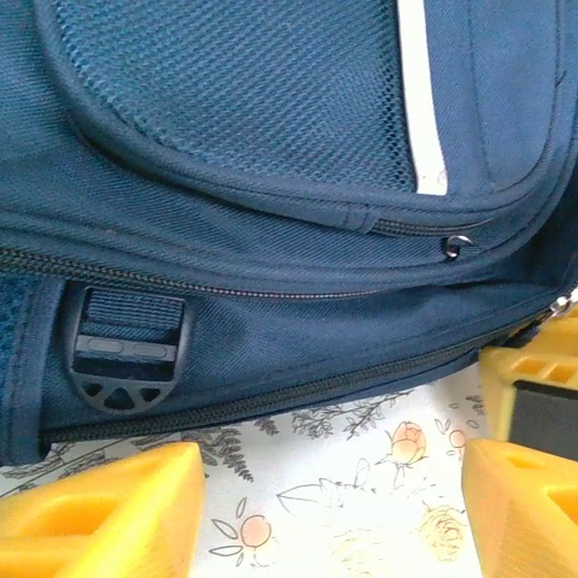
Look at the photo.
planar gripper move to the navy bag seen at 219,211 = left 27 millimeters, then up 40 millimeters
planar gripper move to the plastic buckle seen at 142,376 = left 48 millimeters, then up 1 millimeter
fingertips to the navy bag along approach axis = 39 millimeters
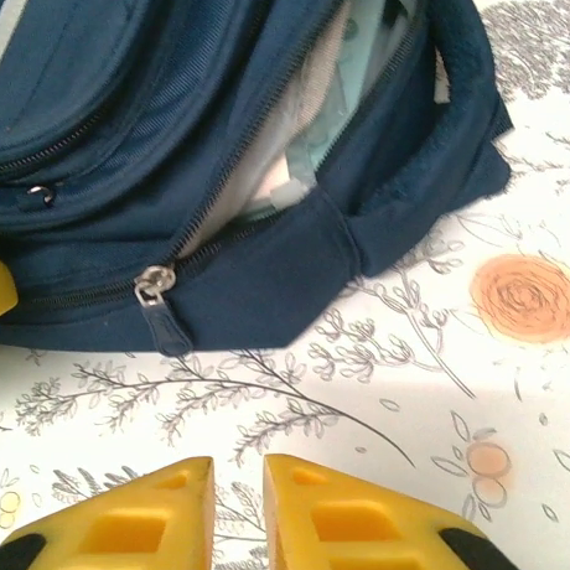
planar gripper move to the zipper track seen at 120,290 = left 39 millimeters, then up 2 millimeters
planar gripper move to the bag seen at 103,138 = left 44 millimeters, then up 50 millimeters
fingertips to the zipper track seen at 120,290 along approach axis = 81 millimeters
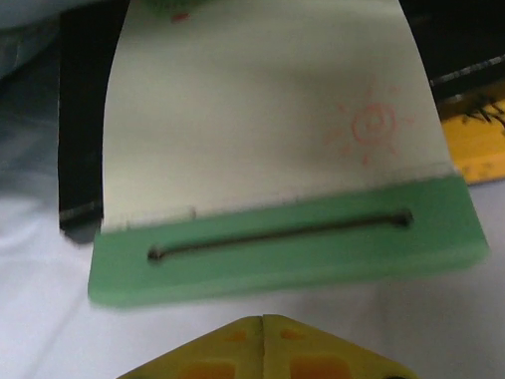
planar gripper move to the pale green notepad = right 8 millimeters, then up 61 millimeters
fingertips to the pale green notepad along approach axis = 59 millimeters
